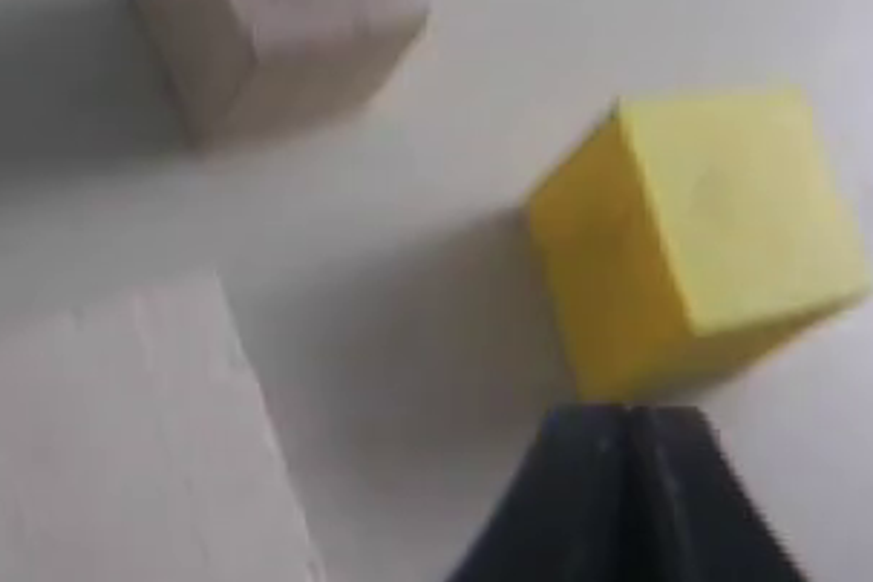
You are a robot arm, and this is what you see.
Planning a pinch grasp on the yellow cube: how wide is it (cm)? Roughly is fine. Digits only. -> 8
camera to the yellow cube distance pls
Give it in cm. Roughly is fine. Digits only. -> 35
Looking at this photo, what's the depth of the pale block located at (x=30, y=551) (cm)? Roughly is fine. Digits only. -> 23
